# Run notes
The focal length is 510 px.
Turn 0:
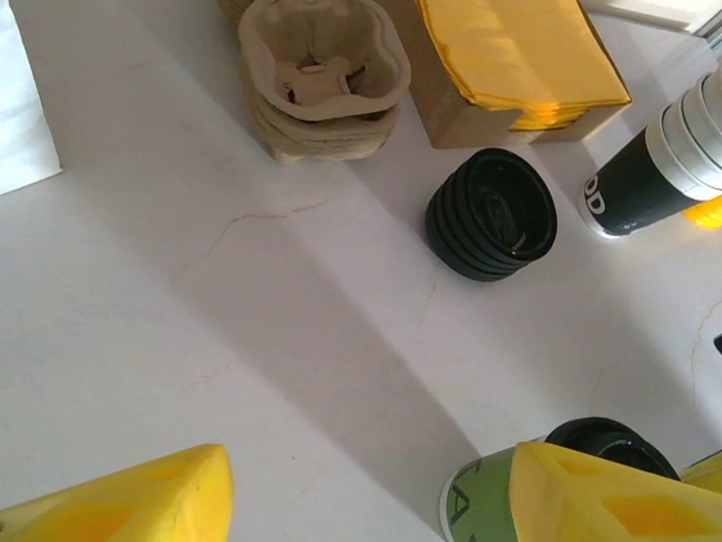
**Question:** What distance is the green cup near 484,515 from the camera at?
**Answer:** 0.272 m

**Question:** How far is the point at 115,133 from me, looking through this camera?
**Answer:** 0.352 m

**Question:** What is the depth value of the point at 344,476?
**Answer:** 0.315 m

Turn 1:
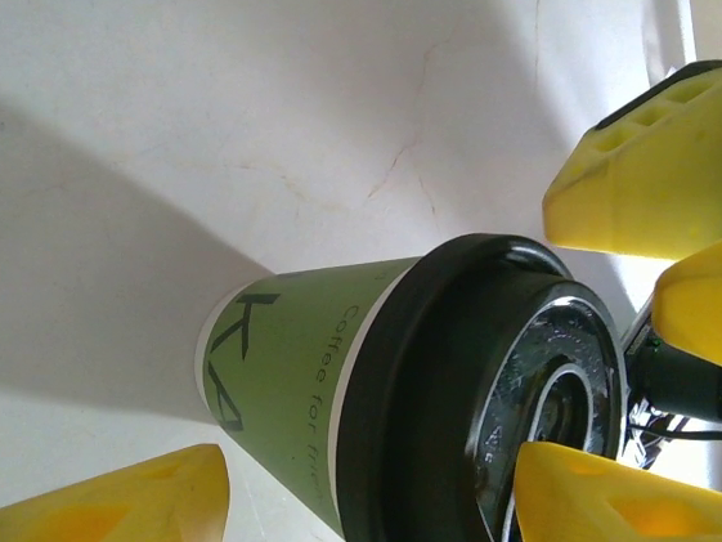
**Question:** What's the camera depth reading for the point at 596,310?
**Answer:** 0.115 m

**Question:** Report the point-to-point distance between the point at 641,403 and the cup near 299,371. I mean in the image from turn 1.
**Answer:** 0.410 m

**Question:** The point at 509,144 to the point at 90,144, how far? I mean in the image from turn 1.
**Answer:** 0.229 m

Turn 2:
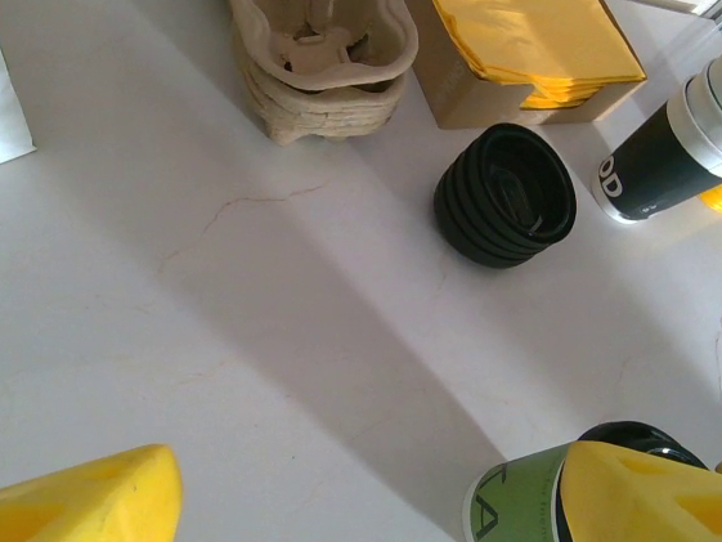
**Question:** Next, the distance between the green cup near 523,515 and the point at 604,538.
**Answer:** 0.175 m

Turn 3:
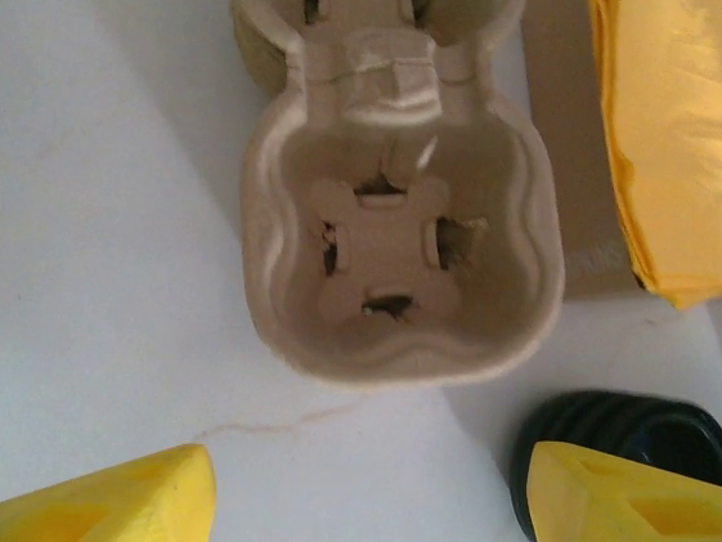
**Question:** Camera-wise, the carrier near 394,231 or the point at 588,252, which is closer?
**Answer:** the carrier near 394,231

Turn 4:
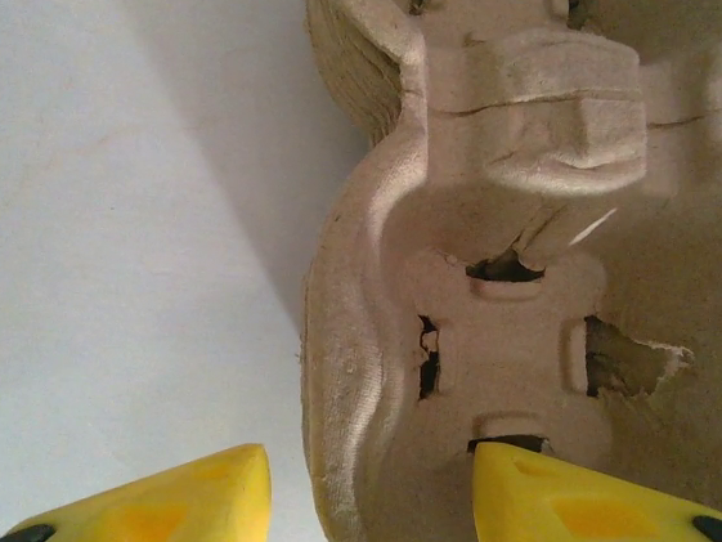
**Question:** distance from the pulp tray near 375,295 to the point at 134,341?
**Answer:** 0.094 m

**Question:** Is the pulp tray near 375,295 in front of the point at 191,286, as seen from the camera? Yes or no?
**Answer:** yes

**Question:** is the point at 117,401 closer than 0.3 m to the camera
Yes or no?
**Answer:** yes

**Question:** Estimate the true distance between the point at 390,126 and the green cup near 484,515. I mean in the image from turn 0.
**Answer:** 0.254 m

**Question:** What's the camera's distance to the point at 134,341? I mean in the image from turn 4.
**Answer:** 0.154 m

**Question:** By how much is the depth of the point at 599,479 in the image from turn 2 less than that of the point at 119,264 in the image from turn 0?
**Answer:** 0.238 m

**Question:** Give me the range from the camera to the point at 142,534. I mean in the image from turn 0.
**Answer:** 0.061 m

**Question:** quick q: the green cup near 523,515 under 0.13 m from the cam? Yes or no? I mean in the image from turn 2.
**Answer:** no

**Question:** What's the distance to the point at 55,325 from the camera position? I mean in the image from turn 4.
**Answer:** 0.148 m

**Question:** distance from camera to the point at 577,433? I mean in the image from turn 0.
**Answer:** 0.248 m

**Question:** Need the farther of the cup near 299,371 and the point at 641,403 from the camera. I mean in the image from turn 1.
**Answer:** the point at 641,403

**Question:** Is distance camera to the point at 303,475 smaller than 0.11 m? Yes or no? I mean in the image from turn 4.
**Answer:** no

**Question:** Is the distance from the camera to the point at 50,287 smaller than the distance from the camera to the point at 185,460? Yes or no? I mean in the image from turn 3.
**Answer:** no

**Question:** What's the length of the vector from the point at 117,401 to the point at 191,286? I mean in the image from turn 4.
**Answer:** 0.040 m

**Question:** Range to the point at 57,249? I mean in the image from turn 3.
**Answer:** 0.210 m

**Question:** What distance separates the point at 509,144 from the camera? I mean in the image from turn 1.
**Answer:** 0.303 m

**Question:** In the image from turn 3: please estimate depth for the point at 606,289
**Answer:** 0.245 m

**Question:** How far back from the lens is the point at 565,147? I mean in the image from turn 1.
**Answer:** 0.348 m

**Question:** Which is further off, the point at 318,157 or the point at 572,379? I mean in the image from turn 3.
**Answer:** the point at 572,379

